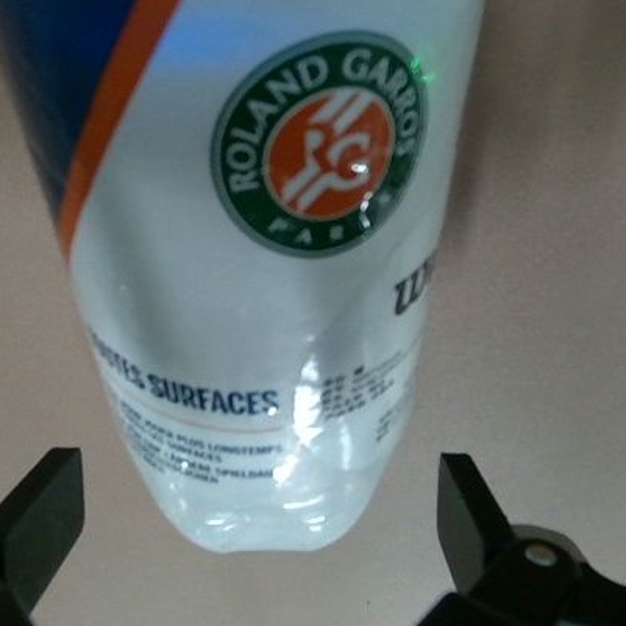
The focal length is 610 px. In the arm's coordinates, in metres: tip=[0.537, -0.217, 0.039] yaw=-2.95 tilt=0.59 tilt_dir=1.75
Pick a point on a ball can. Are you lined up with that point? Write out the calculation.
Ball can: at (248, 189)
Going straight down, the gripper lands at: (269, 353)
Error right in the picture ~ 0.006 m (as if seen from straight overhead; perspective puts the point's pixel left of the landing spot)
Error up in the picture ~ 0.111 m
Picture right, in the arm's axes = (cos(yaw), sin(yaw)) = (cos(-2.95), sin(-2.95)) = (-0.982, -0.190)
Picture up, in the arm's axes = (-sin(yaw), cos(yaw)) = (0.190, -0.982)
Move = error right * picture right + error up * picture up = 0.006 * (-0.982, -0.190) + 0.111 * (0.190, -0.982) = (0.015, -0.110) m
New position = tip + move = (0.537, -0.217) + (0.015, -0.110) = (0.552, -0.327) m
Length of the move = sqrt(0.015**2 + (-0.110)**2) = 0.111 m
Lined up (within 0.02 m)? 0.111 >= 0.02, so no
